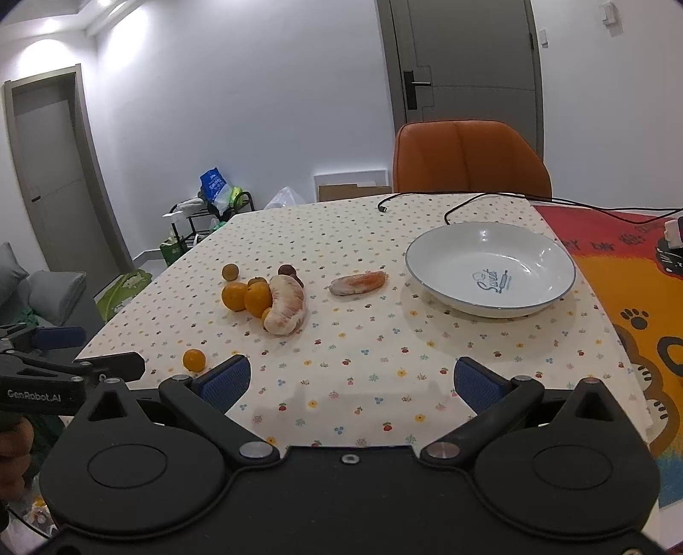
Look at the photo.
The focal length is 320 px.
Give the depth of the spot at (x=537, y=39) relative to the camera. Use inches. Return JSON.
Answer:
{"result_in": 45.4}
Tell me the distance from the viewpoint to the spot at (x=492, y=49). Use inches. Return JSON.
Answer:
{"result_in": 50.5}
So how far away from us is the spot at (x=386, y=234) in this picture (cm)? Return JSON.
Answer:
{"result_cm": 53.1}
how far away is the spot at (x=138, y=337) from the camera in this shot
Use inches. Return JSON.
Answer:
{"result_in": 14.5}
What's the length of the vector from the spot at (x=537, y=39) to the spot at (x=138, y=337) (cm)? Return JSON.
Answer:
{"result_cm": 211.4}
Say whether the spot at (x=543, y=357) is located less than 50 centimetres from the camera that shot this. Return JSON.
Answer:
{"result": true}
